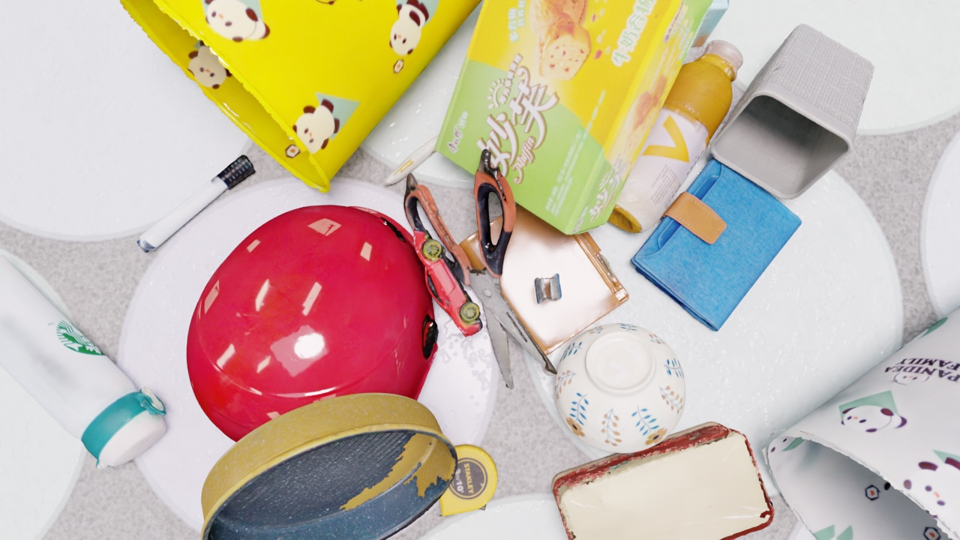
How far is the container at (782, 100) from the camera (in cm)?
60.6
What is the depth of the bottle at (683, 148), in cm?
62.8
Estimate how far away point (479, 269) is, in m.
0.602
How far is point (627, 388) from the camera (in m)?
0.552
